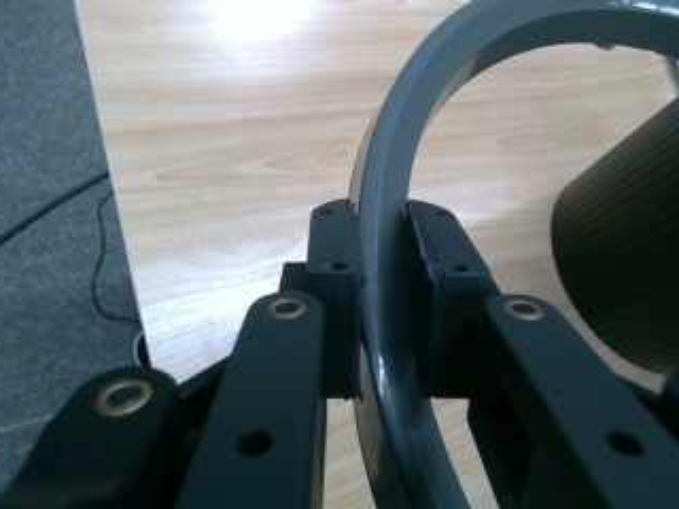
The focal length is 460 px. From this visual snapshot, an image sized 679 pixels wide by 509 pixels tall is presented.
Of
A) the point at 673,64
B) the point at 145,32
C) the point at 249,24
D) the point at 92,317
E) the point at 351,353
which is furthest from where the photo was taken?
the point at 92,317

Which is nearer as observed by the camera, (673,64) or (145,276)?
(145,276)

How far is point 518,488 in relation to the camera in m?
0.07

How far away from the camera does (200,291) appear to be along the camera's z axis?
29.0cm

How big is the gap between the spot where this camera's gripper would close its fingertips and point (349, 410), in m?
0.21

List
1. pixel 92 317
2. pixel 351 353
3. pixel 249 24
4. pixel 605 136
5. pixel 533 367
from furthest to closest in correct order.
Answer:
pixel 92 317
pixel 605 136
pixel 249 24
pixel 351 353
pixel 533 367

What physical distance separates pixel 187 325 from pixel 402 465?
0.22 meters

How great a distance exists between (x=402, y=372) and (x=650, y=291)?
11.90 inches

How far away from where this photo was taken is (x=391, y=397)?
0.282ft

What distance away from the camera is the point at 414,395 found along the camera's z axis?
0.09m

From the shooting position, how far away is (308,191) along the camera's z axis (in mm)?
339

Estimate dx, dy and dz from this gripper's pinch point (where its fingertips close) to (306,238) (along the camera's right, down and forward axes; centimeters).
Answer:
(-3.0, -0.7, 21.6)

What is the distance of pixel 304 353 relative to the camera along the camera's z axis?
0.216 ft

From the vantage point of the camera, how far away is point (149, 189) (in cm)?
30.5

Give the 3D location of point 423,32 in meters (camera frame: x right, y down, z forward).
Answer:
(0.082, -0.216, 0.445)

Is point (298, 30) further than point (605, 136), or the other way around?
point (605, 136)

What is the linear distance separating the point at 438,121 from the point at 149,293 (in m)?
0.28

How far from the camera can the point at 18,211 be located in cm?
88.0

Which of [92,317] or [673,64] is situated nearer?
[673,64]

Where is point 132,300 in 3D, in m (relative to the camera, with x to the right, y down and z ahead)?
(-0.389, 0.086, 0.876)

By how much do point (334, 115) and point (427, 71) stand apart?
10.28 inches

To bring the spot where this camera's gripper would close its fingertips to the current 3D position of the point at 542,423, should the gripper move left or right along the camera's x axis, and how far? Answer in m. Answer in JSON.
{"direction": "right", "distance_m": 0.018}

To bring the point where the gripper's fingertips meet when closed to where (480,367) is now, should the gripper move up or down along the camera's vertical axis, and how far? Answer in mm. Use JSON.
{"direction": "down", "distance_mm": 25}

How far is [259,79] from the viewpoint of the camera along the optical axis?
365mm

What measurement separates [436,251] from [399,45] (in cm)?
39.5

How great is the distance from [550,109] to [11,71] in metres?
1.07

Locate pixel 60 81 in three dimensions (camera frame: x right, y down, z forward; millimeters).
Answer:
(-600, -373, 1001)
